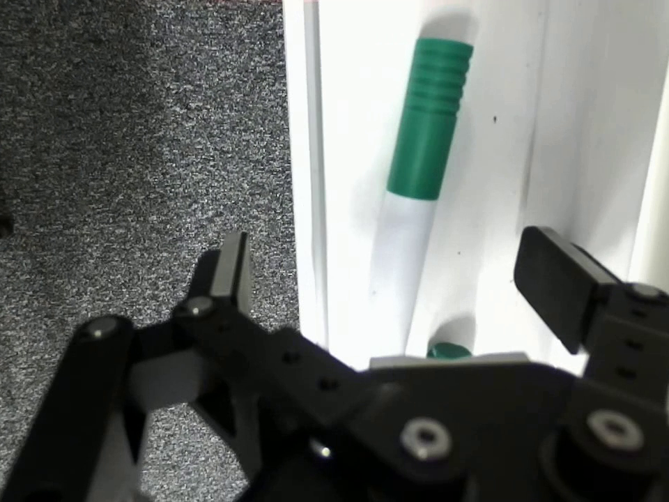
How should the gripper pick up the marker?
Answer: Close the jaws gently across the middle of its barrel and lift it straight up, clear of the sides.
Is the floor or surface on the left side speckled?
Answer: Yes, it is.
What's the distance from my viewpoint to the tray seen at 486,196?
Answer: 6.4in
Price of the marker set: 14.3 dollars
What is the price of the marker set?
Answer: 14.3 dollars
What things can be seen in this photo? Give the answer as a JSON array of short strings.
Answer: ["marker", "white tray", "black gripper", "speckled grey surface", "partly hidden green object"]
